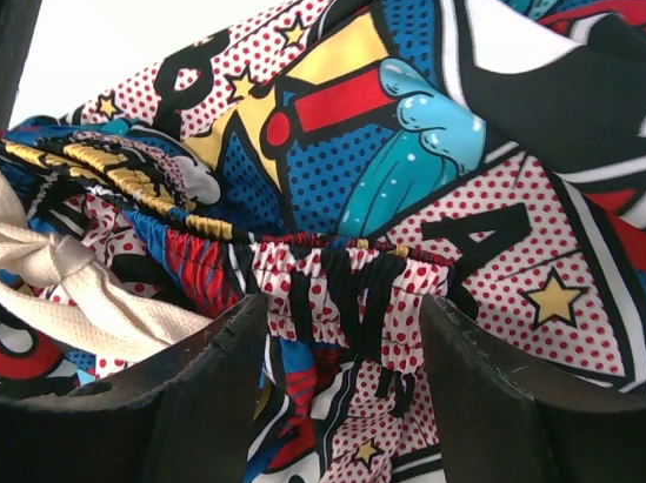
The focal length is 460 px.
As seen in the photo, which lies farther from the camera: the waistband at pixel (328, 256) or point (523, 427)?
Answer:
Of the waistband at pixel (328, 256) and point (523, 427), the one with the larger depth is the waistband at pixel (328, 256).
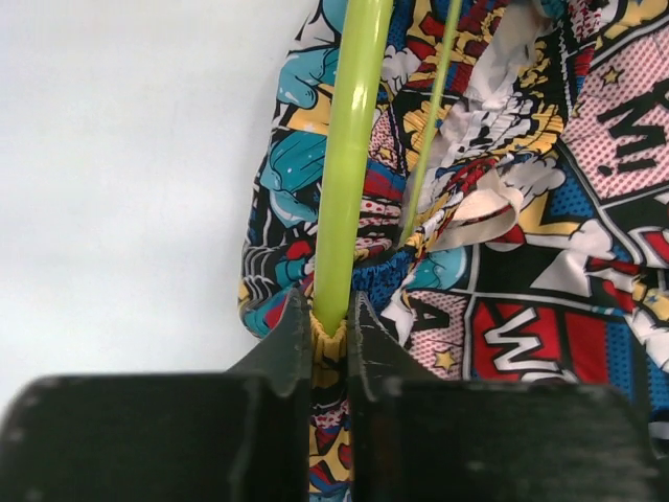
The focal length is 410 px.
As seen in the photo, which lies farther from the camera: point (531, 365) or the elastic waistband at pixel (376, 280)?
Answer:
Of point (531, 365) and the elastic waistband at pixel (376, 280), the one with the larger depth is point (531, 365).
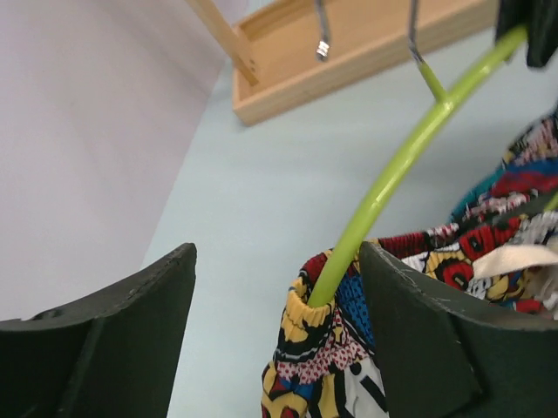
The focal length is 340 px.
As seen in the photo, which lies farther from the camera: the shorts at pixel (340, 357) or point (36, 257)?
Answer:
Of the shorts at pixel (340, 357) and point (36, 257), the one with the larger depth is point (36, 257).
